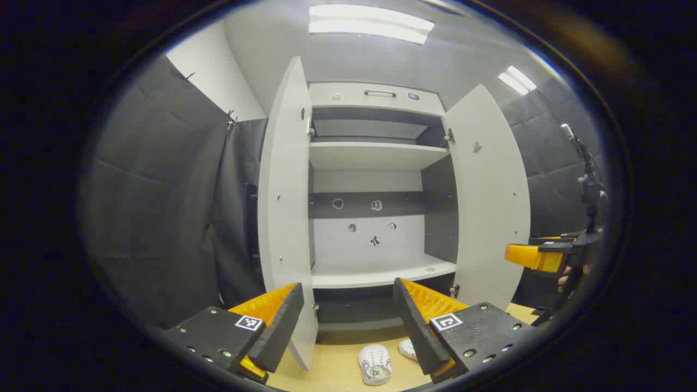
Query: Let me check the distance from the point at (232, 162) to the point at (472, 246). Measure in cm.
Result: about 116.9 cm
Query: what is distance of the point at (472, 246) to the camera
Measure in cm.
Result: about 41.2 cm
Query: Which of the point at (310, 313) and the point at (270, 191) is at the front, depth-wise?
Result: the point at (270, 191)
